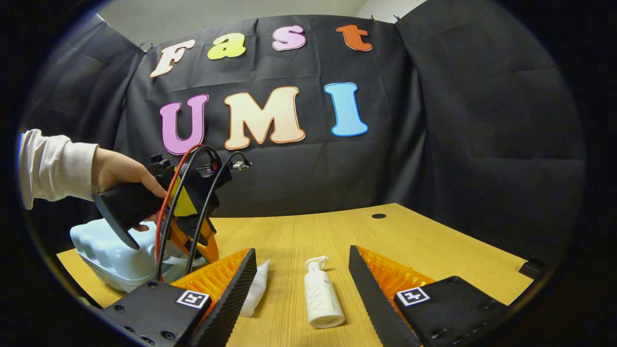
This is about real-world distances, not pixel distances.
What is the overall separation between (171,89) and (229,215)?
860 mm

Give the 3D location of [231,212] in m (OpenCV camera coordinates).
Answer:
(-0.367, 0.215, 0.839)

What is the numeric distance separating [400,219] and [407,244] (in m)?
0.21

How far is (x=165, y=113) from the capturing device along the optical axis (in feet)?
2.46

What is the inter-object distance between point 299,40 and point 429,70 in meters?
0.79

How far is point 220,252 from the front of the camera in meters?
0.44

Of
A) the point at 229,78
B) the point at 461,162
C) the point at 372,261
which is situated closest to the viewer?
the point at 372,261

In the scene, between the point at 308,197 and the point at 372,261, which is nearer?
the point at 372,261

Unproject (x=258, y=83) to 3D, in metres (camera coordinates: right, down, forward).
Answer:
(-0.254, -0.525, 0.855)

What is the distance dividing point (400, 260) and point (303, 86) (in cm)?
91.8

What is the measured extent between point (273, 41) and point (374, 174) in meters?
1.06

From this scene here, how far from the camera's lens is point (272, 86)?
85.8 cm

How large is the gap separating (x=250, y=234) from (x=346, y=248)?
0.33 meters

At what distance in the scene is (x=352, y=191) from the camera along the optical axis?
866mm

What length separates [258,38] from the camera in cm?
86.1

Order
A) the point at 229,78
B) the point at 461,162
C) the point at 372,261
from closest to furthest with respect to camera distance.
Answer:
the point at 372,261 → the point at 461,162 → the point at 229,78

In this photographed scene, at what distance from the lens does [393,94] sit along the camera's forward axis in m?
0.86

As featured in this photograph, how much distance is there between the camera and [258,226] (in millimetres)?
666

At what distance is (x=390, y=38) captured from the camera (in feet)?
2.80

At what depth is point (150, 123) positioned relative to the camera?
733 millimetres

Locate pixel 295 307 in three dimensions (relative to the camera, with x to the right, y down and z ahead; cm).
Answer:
(-1.9, 24.5, 23.1)

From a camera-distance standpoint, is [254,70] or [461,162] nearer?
[461,162]
